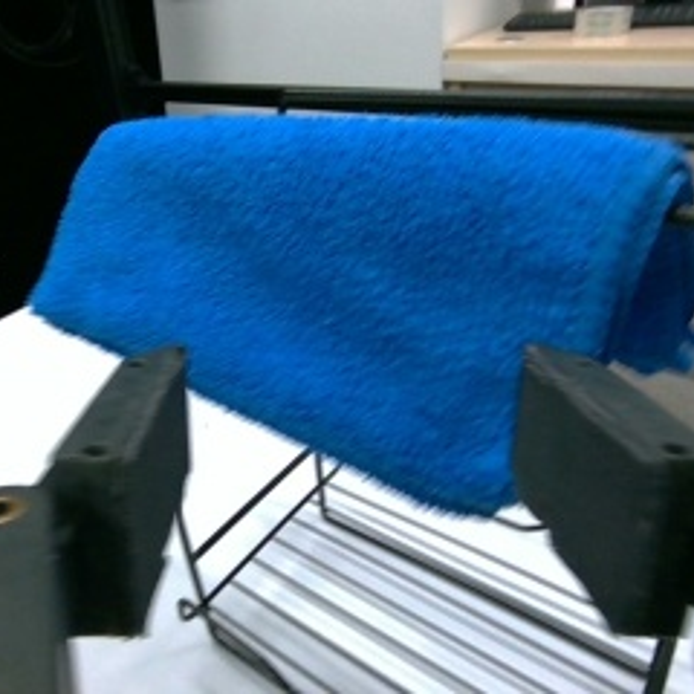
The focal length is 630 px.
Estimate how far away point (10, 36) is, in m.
1.411
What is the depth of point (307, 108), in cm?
120.8
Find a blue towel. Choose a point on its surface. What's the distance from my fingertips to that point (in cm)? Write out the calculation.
Where the fingertips would meet: at (346, 394), depth ≈ 11.2 cm
Blue towel: at (354, 253), depth ≈ 14.2 cm
Ahead = object depth - fingertip depth = 14.2 - 11.2 = 3.0 cm
Right of the fingertips ≈ 0.4 cm
Down from the fingertips ≈ -3.0 cm
Total distance = √(ahead² + right² + down²) = √(3.0² + 0.4² + (-3.0)²) = 4.3 cm
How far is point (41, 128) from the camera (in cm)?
153.3
